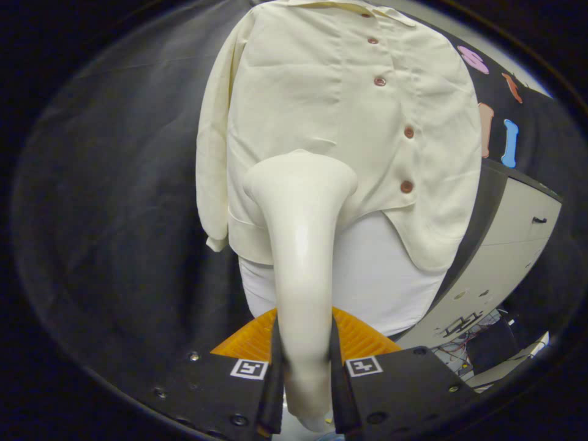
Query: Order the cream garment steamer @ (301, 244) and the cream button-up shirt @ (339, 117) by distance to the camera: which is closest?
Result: the cream garment steamer
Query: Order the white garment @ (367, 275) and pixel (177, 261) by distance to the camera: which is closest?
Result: the white garment @ (367, 275)
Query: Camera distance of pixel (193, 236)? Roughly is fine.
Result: 398 mm
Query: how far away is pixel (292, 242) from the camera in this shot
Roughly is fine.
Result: 115 mm
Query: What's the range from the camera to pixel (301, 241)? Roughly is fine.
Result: 114 mm
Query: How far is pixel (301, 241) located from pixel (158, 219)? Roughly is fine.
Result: 345 mm
